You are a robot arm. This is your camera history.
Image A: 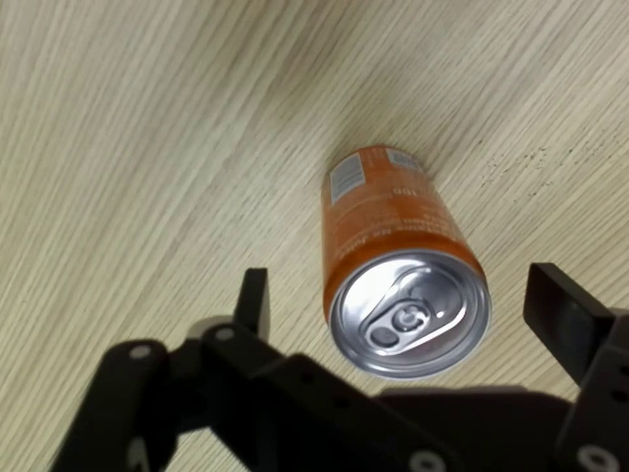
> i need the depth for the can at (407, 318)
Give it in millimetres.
164 mm
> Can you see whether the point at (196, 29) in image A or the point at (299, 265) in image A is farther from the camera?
The point at (299, 265) in image A
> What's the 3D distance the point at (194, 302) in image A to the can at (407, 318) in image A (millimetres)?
160 mm
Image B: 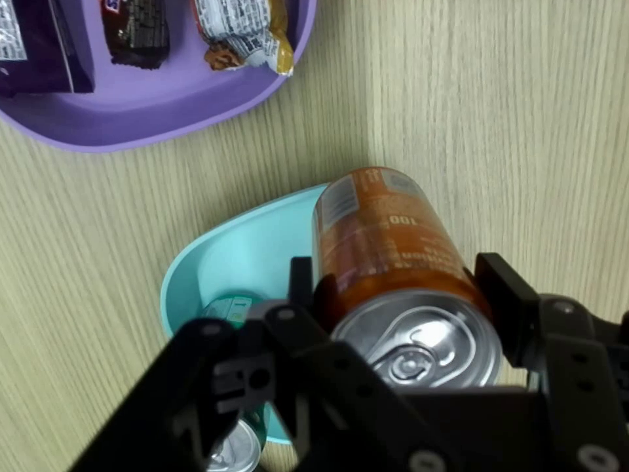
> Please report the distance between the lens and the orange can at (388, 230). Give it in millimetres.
158 mm
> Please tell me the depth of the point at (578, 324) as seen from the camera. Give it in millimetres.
115 mm
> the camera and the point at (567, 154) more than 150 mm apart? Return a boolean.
True
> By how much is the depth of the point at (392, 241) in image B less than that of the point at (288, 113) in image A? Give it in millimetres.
81 mm
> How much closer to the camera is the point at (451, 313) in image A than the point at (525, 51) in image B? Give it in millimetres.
101 mm
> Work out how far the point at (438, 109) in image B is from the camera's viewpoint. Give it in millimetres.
277 mm
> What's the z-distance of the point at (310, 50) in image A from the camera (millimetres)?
219 mm
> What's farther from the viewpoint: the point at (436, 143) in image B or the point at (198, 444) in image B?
The point at (436, 143) in image B
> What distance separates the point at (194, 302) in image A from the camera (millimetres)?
285 mm
